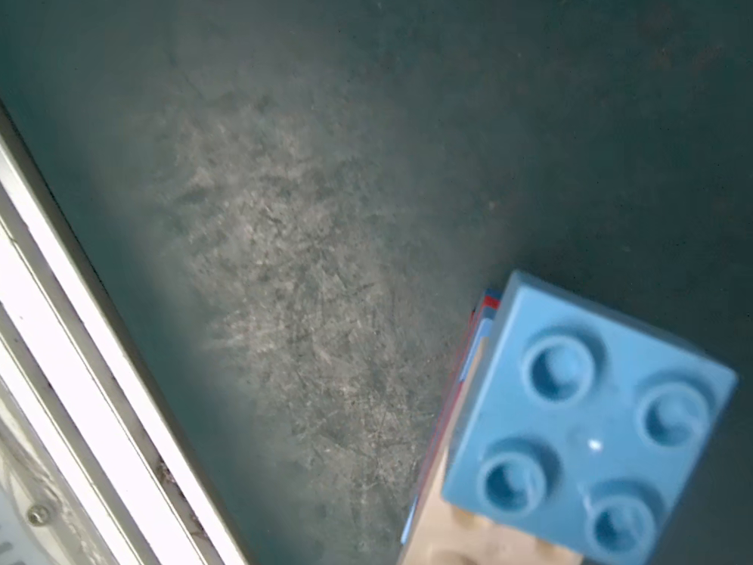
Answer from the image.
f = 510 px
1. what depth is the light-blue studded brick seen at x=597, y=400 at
About 7 cm.
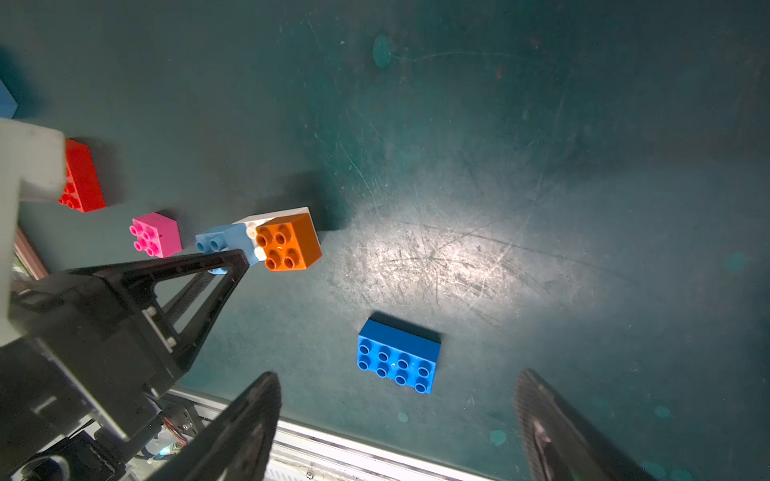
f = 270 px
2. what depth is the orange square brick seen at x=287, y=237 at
About 17 cm.
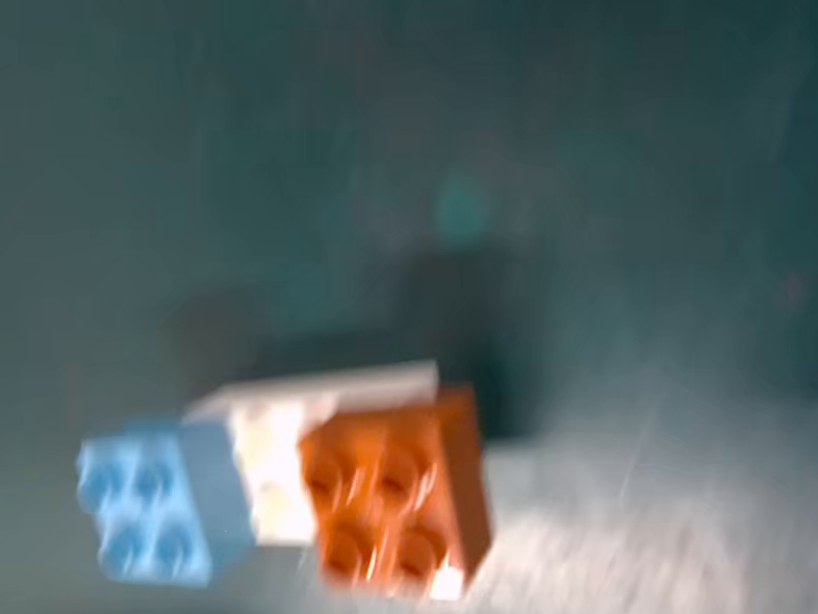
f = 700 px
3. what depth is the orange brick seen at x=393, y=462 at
About 13 cm.
